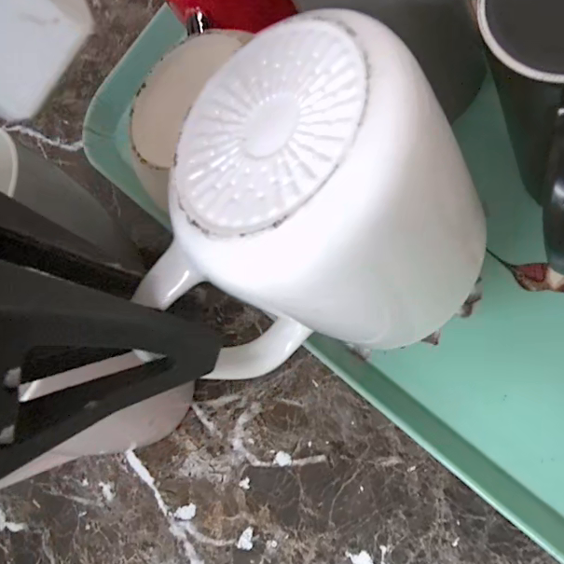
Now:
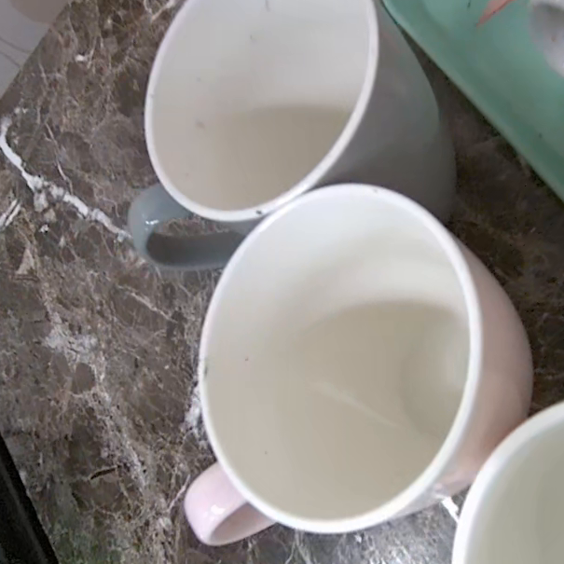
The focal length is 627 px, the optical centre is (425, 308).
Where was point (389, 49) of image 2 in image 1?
[30, 171]
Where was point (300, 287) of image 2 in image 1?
out of view
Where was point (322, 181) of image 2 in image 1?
out of view
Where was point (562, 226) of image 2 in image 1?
hidden
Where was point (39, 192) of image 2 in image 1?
out of view
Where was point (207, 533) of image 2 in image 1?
out of view
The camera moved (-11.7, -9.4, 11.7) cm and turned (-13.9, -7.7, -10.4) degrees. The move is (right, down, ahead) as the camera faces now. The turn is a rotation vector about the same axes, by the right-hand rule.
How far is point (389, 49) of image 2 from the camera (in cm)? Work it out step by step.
Match in image 1: (30, 171)
Lens distortion: small, but non-square pixels can throw off triangulation
Depth ≈ 17.2 cm
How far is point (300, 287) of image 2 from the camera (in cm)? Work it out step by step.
Match in image 1: out of view, so can't triangulate
Depth ≈ 18.3 cm
